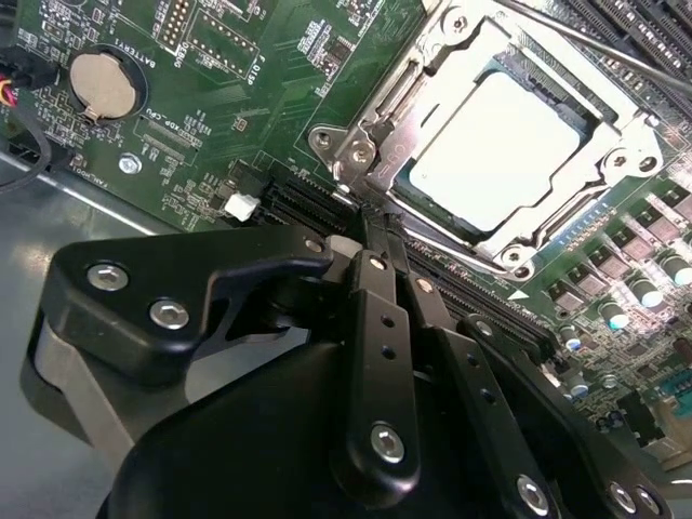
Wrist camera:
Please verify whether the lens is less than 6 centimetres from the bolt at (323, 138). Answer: No
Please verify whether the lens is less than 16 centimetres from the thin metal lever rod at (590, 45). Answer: Yes
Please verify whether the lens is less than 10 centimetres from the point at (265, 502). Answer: Yes
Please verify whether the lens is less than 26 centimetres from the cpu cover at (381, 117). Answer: Yes
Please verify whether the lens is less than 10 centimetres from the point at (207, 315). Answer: Yes
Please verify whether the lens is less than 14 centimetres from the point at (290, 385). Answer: Yes
